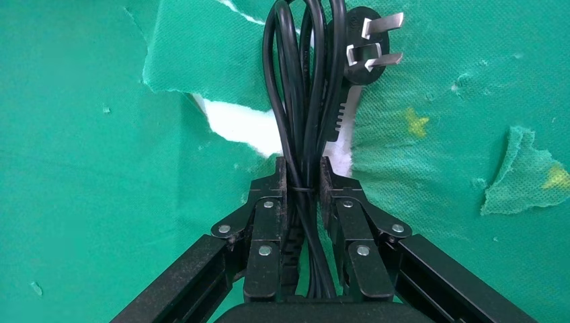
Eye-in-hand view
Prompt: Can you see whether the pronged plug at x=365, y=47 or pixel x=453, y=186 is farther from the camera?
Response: That's pixel x=453, y=186.

